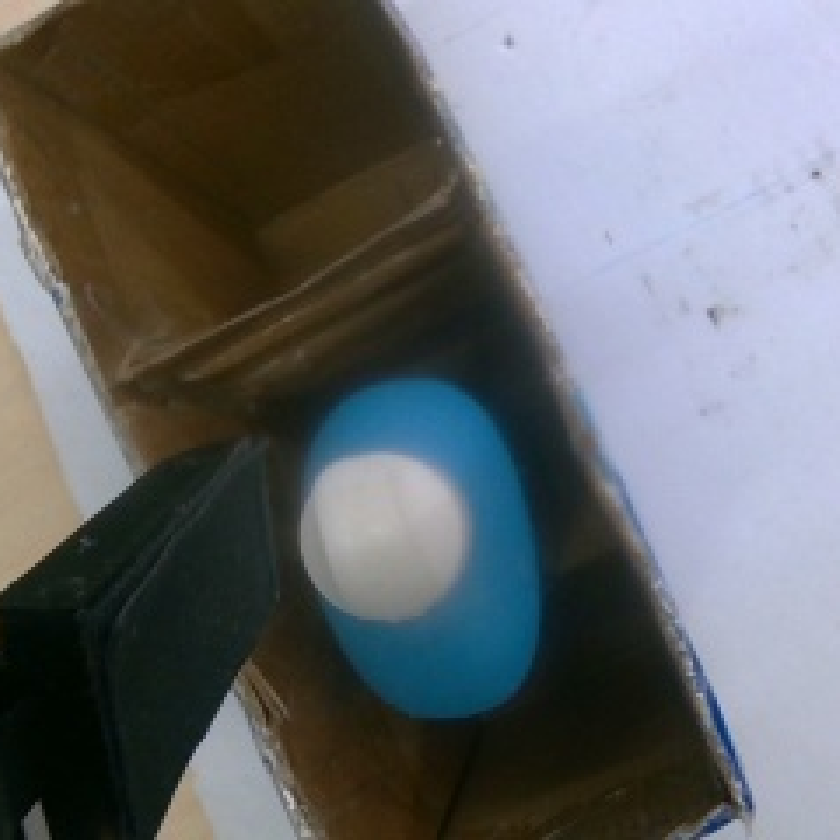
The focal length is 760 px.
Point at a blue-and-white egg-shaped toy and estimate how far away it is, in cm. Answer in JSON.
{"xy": [418, 526], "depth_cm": 14.3}
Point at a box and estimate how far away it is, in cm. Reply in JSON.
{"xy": [267, 243], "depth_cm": 34.5}
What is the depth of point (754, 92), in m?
0.334
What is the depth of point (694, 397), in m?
0.332
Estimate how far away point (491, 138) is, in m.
0.344
